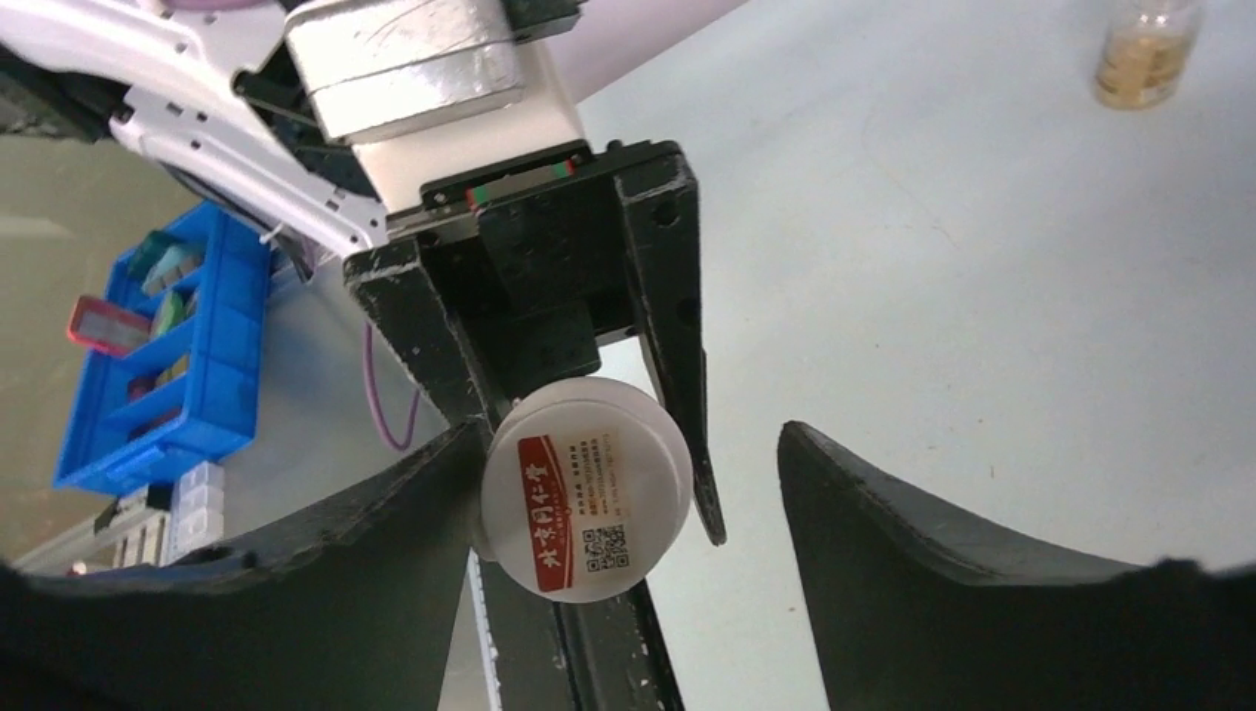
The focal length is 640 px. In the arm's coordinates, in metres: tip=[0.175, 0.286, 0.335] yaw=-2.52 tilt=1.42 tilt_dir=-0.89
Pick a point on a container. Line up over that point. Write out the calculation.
Container: pixel (587, 489)
Spot straight below the gripper: (631, 431)
Offset right in the image ≈ -0.007 m
Offset up in the image ≈ -0.016 m
Image right, in the arm's axes = (cos(yaw), sin(yaw)) = (cos(-2.52), sin(-2.52)) = (-0.813, -0.582)
Image up, in the arm's axes = (-sin(yaw), cos(yaw)) = (0.582, -0.813)
Move = offset right · image right + offset up · image up = -0.007 · (-0.813, -0.582) + (-0.016) · (0.582, -0.813) = (-0.004, 0.017) m
Target = tip + move = (0.175, 0.286) + (-0.004, 0.017) = (0.171, 0.303) m
Length of the move = √((-0.004)² + 0.017²) = 0.017 m
Already lined up (within 0.02 m)? 0.017 < 0.02, so yes
